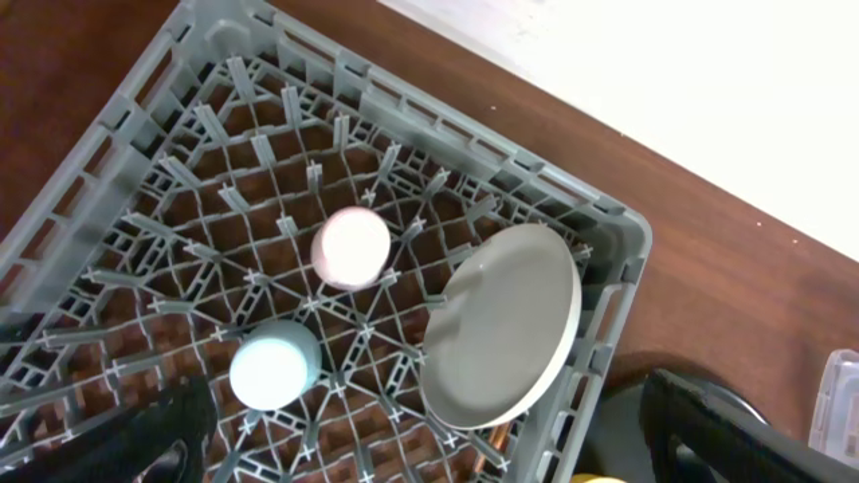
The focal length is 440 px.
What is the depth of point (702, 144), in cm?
52.3
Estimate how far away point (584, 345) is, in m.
0.43
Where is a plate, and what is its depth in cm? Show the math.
Location: (502, 328)
Edge pixels: (449, 426), (555, 233)
Span in the image = sqrt((555 - 449)**2 + (426 - 233)**2) = 220 px
Physical span ~ 17.8 cm
Distance from the camera = focal length * physical span / span in the image = 440 * 17.8 / 220 = 35.6 cm
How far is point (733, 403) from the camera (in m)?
0.53
